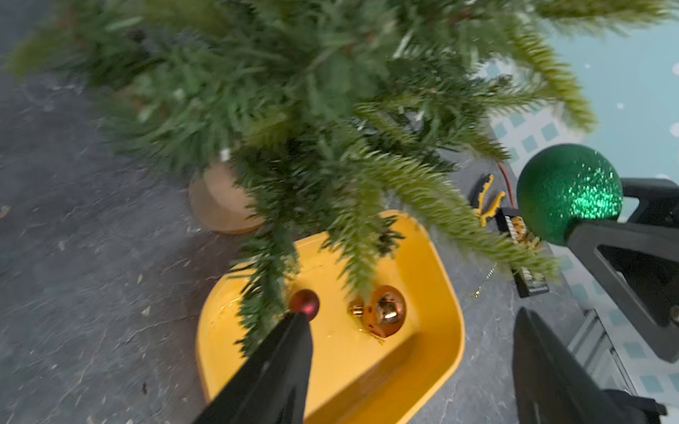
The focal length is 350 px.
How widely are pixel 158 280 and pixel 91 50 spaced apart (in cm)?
24.3

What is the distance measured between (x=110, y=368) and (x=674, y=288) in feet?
1.16

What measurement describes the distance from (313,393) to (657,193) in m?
0.31

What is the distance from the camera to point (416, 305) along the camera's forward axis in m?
0.44

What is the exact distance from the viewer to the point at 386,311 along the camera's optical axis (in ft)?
1.24

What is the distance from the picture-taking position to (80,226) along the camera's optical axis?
0.31 meters

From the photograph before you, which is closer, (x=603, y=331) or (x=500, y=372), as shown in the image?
(x=500, y=372)

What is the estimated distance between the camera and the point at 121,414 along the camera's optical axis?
0.929 ft

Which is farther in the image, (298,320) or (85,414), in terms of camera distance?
(85,414)

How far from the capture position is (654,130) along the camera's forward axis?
1.696 feet

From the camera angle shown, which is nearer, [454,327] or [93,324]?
[93,324]

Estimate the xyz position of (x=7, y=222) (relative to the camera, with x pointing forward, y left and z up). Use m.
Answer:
(0.287, 0.222, -0.004)

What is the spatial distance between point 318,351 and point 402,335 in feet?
0.35

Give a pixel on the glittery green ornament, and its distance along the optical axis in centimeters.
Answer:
(568, 192), 17.8 centimeters

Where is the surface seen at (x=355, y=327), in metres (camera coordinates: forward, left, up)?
(0.392, -0.021, -0.112)

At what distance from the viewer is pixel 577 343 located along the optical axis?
614 millimetres

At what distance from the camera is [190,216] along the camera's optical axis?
34.7 centimetres

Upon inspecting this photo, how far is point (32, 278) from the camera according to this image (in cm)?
28.4
